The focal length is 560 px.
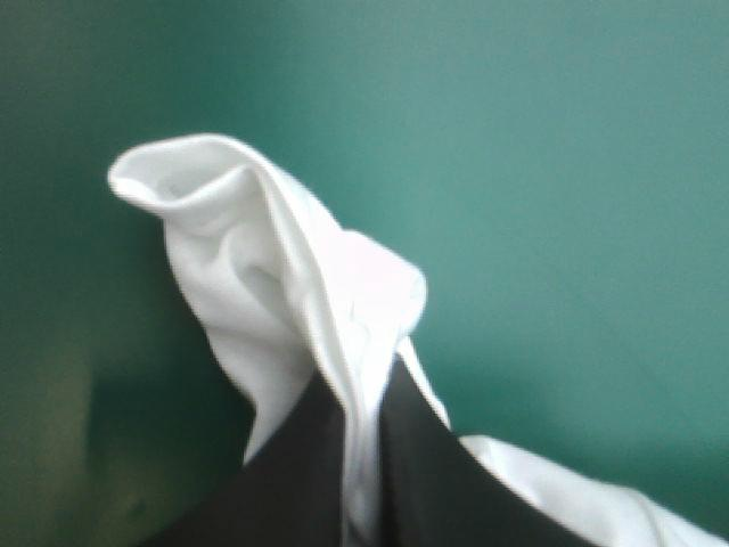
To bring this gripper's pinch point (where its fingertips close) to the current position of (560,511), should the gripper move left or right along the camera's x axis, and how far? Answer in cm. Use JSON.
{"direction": "right", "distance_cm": 4.0}

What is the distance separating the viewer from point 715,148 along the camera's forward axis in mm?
123

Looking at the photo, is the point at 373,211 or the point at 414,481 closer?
the point at 414,481

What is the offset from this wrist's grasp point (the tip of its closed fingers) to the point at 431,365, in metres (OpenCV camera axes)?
(0.014, -0.006, 0.001)

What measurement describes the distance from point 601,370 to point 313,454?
2.92 inches

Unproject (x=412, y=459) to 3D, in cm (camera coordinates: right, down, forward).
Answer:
(0.7, 2.9, 7.7)

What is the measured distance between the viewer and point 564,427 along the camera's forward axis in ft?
0.407

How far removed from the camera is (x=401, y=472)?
75 millimetres

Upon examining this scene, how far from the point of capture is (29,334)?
0.114 meters

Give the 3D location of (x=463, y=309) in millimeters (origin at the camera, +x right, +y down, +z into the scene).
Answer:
(22, 14, 120)

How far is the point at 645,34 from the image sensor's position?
12.0 cm

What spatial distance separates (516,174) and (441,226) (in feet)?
0.063

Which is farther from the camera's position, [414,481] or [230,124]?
[230,124]

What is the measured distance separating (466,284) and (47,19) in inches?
3.85

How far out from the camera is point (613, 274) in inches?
4.82

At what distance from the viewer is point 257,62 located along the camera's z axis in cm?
11.3

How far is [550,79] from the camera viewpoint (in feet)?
0.389

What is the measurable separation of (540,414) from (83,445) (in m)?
0.096

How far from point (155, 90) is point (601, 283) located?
0.330 feet

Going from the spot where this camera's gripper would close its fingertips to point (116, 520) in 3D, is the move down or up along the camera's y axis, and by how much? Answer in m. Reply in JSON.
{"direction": "down", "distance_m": 0.025}

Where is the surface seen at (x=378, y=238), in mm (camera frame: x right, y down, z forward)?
(4, -1, 118)

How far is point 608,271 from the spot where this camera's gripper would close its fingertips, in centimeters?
5.8

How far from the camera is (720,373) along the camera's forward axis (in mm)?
126

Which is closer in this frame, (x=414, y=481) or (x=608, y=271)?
(x=414, y=481)

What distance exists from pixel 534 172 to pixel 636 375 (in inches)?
1.97
